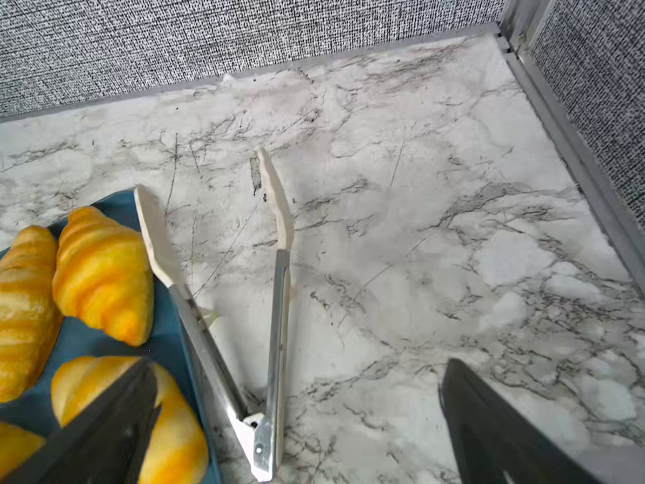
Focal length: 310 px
Could you work out how far sideways the hand needs to shift to line up with the tray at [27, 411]? (in mm) A rough figure will do. Say it as you would aloud. Two hundred thirteen millimetres left
What's the straight-line gap from fingertip to the croissant at [102, 277]? (in mm) A rough figure will do. Say it as you would aloud. Two hundred eighteen millimetres
Quick check: fingertips to the tray, along the approach axis, how far? (in mm) A rough figure will do. Say it as you would aloud. Eighty-nine millimetres
